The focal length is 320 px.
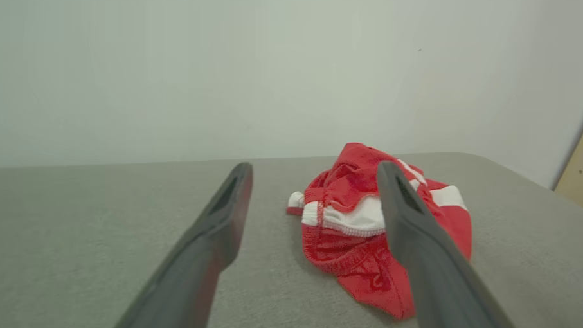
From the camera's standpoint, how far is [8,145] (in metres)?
0.486

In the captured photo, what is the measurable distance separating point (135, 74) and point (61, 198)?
0.261m

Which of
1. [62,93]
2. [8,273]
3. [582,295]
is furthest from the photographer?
[62,93]

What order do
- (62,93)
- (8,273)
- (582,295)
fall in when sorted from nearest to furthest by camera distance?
(8,273) < (582,295) < (62,93)

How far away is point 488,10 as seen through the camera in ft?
2.295

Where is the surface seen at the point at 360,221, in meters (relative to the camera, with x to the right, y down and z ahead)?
(0.055, 0.046, 0.252)

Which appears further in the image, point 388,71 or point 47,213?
point 388,71

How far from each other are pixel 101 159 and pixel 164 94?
15.2 cm

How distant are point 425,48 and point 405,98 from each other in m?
0.119

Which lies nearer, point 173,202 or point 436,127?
point 173,202

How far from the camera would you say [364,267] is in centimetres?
25.8

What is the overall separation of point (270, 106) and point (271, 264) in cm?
39.5

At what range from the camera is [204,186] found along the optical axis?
14.61 inches

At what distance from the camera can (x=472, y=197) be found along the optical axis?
45.4cm

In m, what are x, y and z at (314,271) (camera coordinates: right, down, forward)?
(0.019, 0.089, 0.268)

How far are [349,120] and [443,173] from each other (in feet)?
0.770

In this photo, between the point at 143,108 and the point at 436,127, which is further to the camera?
the point at 436,127

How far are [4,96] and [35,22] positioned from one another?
11.7 cm

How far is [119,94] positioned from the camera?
0.510 metres

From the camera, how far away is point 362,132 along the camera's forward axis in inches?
28.25

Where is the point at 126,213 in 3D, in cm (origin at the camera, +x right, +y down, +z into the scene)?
(-15.3, 4.6, 30.3)

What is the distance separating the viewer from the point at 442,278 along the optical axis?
65 millimetres

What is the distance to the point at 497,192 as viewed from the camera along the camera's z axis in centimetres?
48.4
